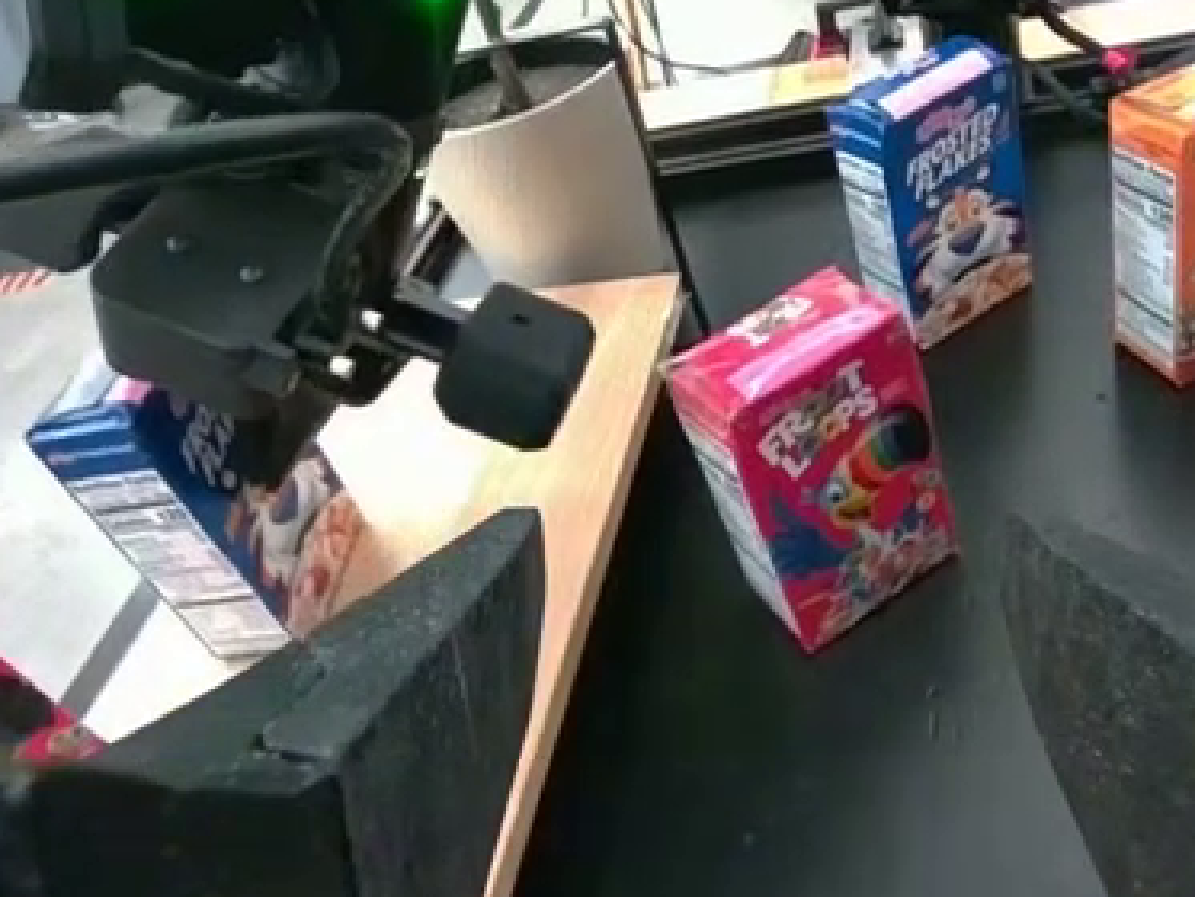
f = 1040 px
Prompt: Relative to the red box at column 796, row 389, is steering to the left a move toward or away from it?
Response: away from

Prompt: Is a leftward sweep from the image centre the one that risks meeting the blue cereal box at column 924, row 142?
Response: no

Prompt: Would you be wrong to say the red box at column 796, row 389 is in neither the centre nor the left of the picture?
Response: no

